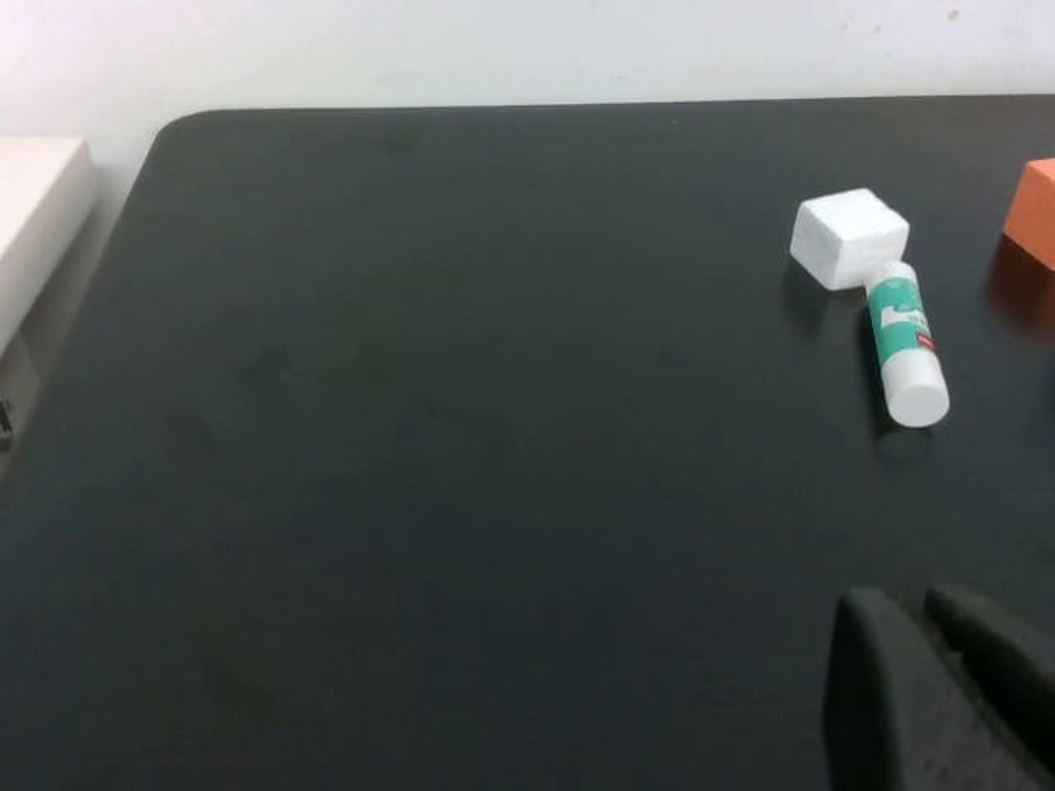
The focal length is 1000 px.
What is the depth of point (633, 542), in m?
0.323
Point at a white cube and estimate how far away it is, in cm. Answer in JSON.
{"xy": [848, 231], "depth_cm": 43.2}
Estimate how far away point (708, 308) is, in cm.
43.0
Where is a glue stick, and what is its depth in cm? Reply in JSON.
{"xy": [910, 369], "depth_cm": 37.0}
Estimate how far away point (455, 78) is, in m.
0.590
